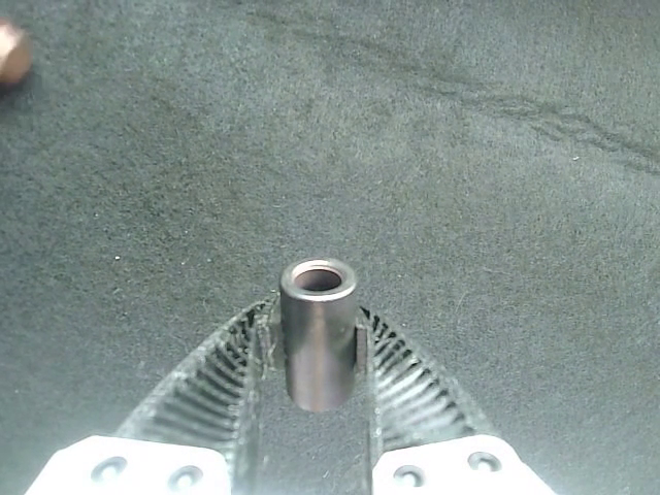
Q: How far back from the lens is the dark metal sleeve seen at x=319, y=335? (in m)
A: about 0.112 m
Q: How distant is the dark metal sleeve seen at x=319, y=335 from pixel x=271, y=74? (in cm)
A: about 11.6 cm
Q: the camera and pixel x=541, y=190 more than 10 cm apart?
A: yes
